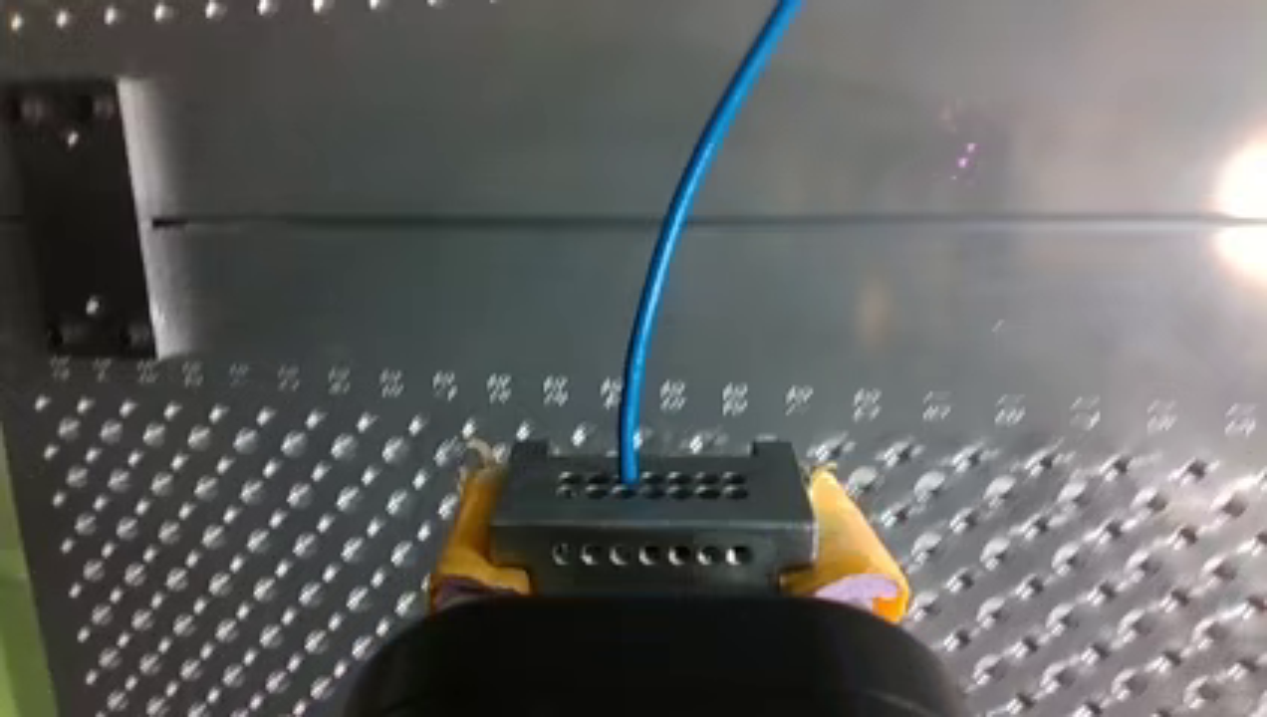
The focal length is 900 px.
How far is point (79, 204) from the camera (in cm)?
31.9
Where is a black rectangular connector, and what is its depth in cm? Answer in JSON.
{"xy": [706, 530], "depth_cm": 11.1}
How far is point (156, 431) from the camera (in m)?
0.341
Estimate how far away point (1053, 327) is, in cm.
25.2
